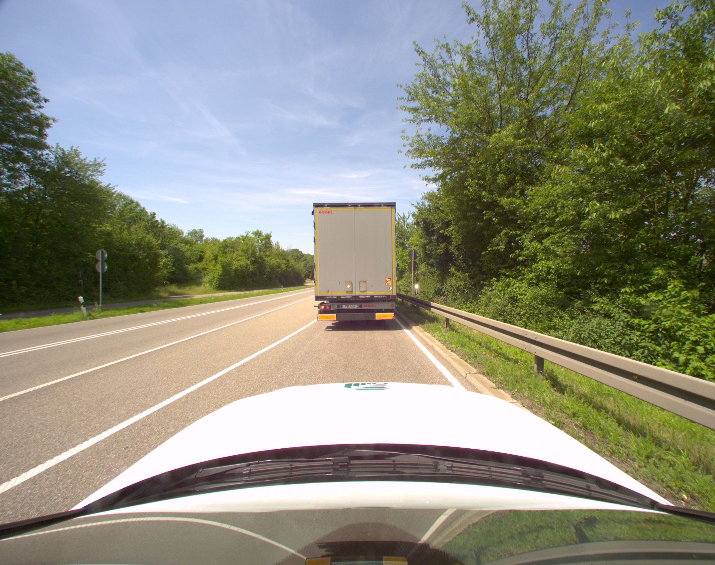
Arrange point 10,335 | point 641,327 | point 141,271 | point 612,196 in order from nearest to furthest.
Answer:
point 641,327, point 612,196, point 10,335, point 141,271

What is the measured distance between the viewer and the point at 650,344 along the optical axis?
454 cm

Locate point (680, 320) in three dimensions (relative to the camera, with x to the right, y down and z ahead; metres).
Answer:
(4.77, 0.59, 4.02)

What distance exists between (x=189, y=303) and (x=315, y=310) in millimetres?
12352

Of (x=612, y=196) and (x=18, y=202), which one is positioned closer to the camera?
(x=612, y=196)

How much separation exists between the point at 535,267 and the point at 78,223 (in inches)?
1049

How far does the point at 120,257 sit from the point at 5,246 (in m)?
8.44

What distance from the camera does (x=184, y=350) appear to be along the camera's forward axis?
6182mm

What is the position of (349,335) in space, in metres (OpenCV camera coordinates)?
(-0.38, 1.55, 7.67)

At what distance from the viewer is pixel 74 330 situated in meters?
9.08

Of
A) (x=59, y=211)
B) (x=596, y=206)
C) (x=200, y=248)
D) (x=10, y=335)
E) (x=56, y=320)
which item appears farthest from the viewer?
(x=200, y=248)

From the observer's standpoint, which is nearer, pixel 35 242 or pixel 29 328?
pixel 29 328

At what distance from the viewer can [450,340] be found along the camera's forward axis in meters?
6.35

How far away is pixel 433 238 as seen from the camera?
49.9 ft

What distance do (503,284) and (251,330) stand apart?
27.9ft

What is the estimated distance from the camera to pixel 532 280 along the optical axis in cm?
767

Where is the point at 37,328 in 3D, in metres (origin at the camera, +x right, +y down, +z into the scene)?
(-11.77, 1.71, 9.70)

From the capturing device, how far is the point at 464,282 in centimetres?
1390

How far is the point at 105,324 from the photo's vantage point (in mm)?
10422

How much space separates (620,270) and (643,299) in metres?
0.72

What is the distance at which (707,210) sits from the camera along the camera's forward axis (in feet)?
14.5

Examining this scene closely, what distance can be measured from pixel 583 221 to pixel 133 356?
9.68 m

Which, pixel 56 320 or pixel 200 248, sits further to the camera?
pixel 200 248
